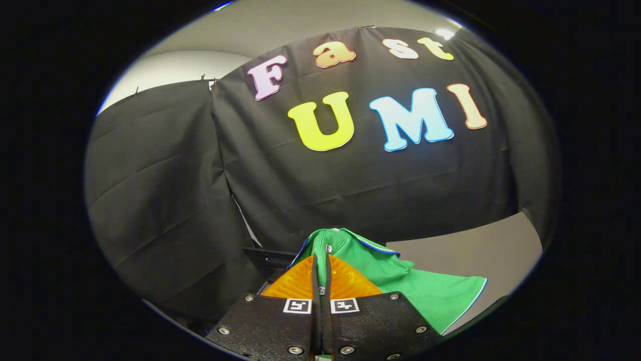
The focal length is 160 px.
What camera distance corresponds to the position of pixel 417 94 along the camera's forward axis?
55.8cm

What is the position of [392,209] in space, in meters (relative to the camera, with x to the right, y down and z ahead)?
(0.343, 0.132, 0.785)

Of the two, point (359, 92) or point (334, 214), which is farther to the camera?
point (334, 214)

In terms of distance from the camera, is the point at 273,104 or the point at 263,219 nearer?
the point at 273,104

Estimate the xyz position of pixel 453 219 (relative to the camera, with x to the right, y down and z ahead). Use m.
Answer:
(0.703, 0.202, 0.681)

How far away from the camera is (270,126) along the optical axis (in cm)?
79.6

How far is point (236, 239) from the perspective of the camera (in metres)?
0.793

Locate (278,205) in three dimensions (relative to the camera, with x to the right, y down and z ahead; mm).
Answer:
(-258, 115, 879)

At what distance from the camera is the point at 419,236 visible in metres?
0.772

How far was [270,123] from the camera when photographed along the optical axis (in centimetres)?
79.2

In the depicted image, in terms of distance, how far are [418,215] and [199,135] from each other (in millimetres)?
1347

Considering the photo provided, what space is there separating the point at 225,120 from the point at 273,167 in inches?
18.72

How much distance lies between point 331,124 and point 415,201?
0.609 metres

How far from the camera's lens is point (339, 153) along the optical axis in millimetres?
793

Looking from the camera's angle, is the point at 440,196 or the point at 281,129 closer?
the point at 440,196

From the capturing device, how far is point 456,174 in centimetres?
61.6

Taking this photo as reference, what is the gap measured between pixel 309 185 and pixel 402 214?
52.0 cm

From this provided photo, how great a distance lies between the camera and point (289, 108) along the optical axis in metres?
0.765

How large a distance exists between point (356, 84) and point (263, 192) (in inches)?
32.18

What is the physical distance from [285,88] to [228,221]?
0.904 m

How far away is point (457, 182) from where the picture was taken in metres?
0.624
